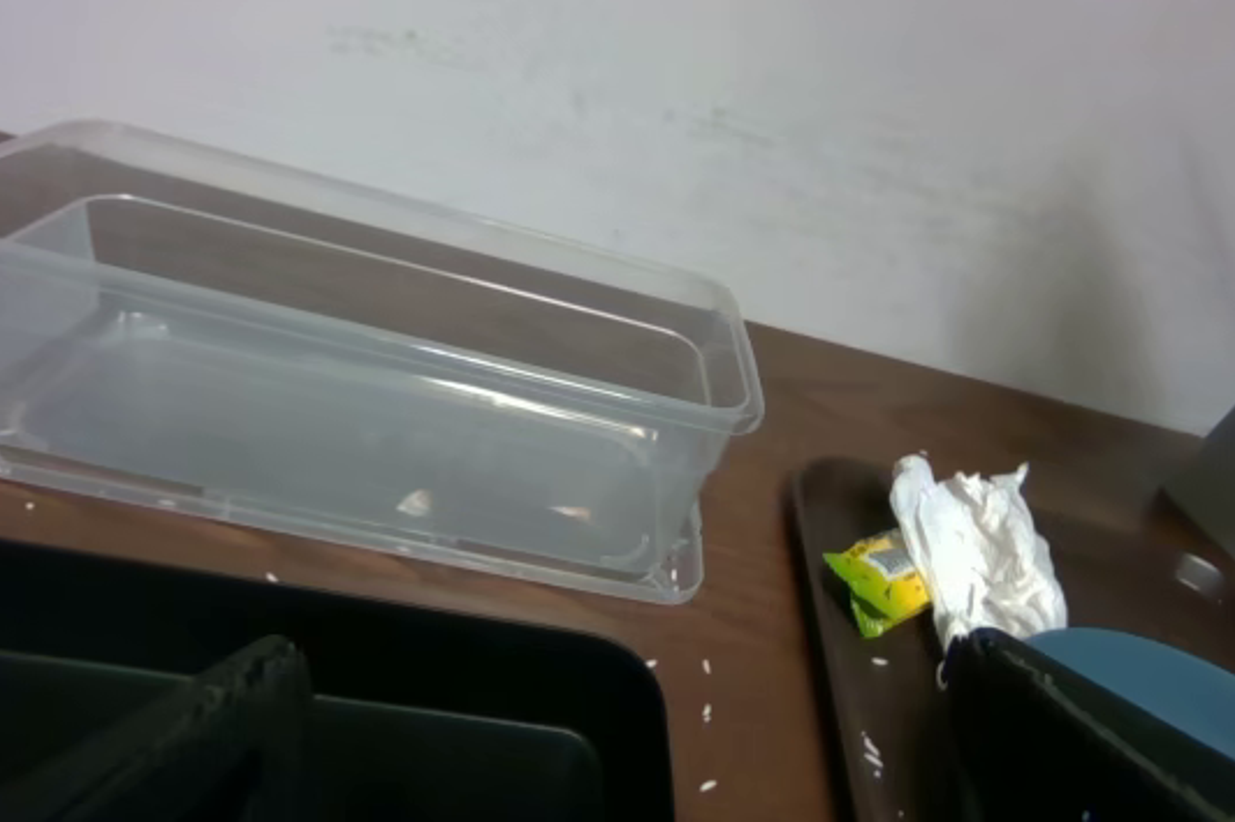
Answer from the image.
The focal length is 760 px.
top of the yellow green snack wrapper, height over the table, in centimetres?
Its top is 3.0 cm up.

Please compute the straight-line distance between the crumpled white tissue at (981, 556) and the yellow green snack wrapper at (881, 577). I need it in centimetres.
Looks like 5.4 cm.

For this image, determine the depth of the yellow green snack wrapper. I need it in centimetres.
I'd say 34.5 cm.

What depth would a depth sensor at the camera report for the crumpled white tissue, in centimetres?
Approximately 35.7 cm.

